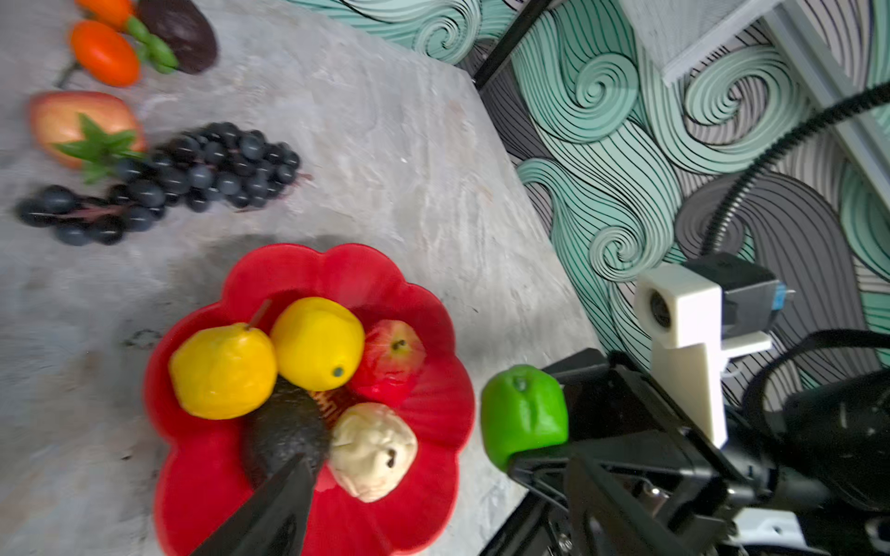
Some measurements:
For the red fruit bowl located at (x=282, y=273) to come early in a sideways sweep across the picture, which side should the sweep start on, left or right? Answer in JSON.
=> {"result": "left"}
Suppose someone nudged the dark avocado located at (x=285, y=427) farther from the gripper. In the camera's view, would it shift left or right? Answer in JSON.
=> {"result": "left"}
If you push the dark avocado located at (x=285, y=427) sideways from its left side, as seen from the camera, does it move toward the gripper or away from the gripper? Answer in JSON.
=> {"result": "toward the gripper"}
